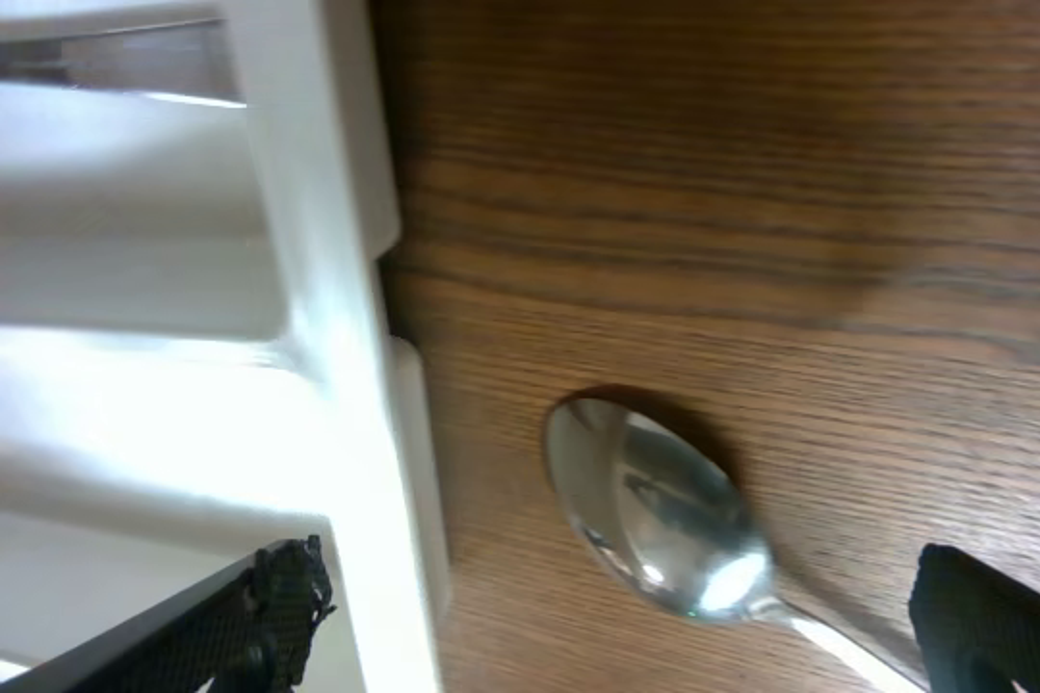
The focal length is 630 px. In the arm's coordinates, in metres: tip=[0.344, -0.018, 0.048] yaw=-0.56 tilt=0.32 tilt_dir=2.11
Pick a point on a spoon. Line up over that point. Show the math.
Spoon: pixel (657, 511)
Spot straight below the gripper: (679, 430)
Offset right in the picture ≈ -0.004 m
Offset up in the picture ≈ -0.019 m
Picture right, in the arm's axes = (cos(yaw), sin(yaw)) = (cos(-0.56), sin(-0.56)) = (0.847, -0.531)
Picture up, in the arm's axes = (-sin(yaw), cos(yaw)) = (0.531, 0.847)
Move = offset right × picture right + offset up × picture up = -0.004 × (0.847, -0.531) + (-0.019) × (0.531, 0.847) = (-0.013, -0.014) m
Goal = tip + move = (0.344, -0.018) + (-0.013, -0.014) = (0.331, -0.032) m
Distance to move = √((-0.013)² + (-0.014)²) = 0.019 m
Lined up already (within 0.02 m)? 0.019 < 0.02, so yes
